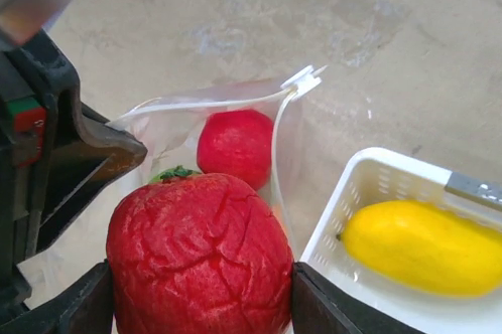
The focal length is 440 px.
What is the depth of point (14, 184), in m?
0.120
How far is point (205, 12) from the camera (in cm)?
50.3
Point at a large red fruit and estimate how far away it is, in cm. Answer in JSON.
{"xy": [198, 249], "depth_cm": 12.3}
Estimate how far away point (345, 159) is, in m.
0.402
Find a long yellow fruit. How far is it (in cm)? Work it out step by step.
Position in the image: (430, 244)
Edges: (414, 287), (446, 210)
Apparent size = sqrt((446 - 414)^2 + (287 - 210)^2) = 83 px
Real size: about 6.1 cm
Distance = focal length * real size / apparent size = 440 * 6.1 / 83 = 32.3 cm
